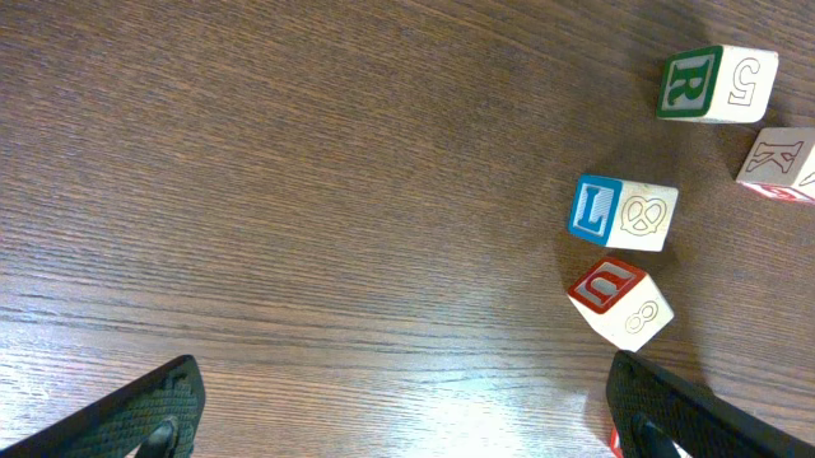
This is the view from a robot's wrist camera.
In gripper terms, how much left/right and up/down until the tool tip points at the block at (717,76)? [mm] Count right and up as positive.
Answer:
(+132, +54)
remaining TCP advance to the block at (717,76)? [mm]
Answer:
115
